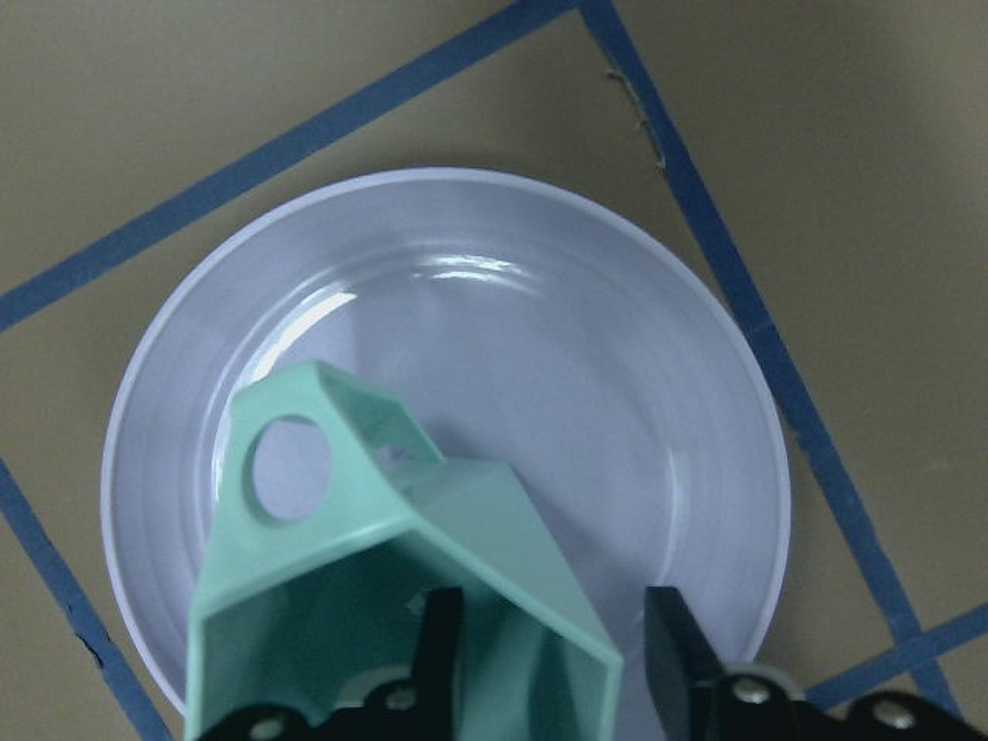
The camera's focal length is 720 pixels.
| the plate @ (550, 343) distance from lens | 22.2 centimeters |
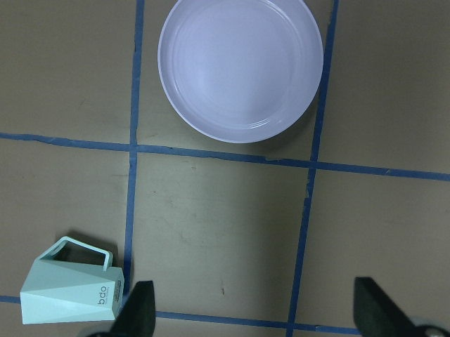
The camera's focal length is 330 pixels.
| the plate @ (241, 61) distance from lens | 41.5 centimeters |
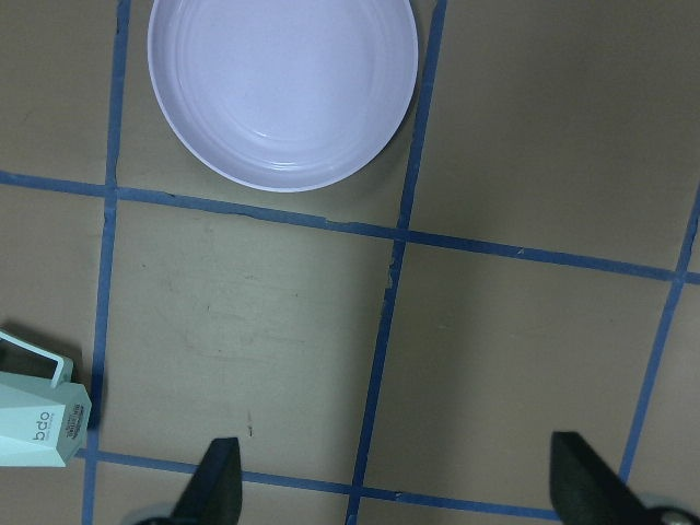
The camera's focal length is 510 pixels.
| the plate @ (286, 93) distance from lens | 40.1 centimeters |
